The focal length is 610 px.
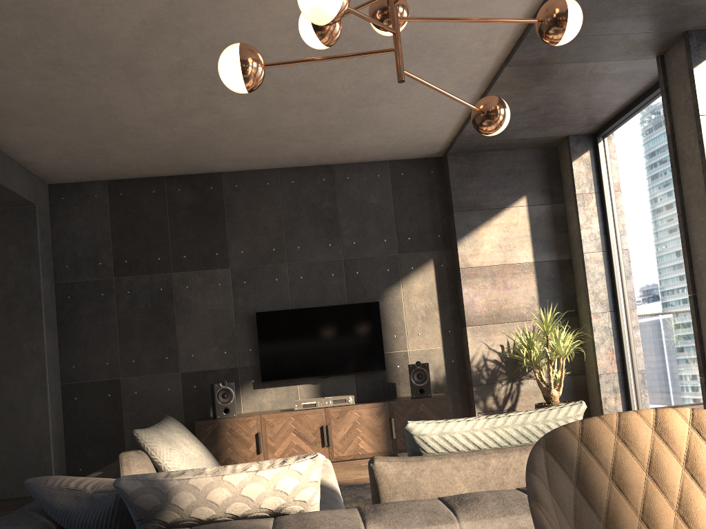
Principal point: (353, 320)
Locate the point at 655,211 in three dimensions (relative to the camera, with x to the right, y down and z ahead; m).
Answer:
(2.62, -0.95, 5.27)

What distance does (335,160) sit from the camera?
6.33m

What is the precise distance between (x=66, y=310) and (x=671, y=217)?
18.6 ft

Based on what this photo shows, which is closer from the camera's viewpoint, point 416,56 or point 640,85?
point 416,56

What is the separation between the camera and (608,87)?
16.5 feet

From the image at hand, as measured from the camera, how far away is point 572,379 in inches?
246

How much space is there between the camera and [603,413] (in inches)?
233

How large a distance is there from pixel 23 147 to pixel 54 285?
146 centimetres

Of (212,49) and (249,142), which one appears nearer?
(212,49)

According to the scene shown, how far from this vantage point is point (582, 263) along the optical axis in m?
6.13

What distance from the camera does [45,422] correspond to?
18.8 ft

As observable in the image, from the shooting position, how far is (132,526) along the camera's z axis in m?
1.63

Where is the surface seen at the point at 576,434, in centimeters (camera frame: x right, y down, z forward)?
(34, 17, 93)

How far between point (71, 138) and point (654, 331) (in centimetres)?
533

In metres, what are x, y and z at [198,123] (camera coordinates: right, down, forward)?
(-1.28, -1.64, 5.07)

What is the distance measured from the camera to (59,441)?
19.3ft

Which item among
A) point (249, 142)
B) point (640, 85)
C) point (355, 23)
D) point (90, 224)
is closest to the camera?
point (355, 23)

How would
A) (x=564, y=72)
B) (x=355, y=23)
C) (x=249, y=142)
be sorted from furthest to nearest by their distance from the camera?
1. (x=249, y=142)
2. (x=564, y=72)
3. (x=355, y=23)

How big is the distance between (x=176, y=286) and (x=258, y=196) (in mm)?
1263

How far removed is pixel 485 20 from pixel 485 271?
12.8 ft

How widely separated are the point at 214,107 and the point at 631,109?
3627mm

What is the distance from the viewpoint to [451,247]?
646 cm

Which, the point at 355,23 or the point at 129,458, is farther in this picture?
the point at 355,23
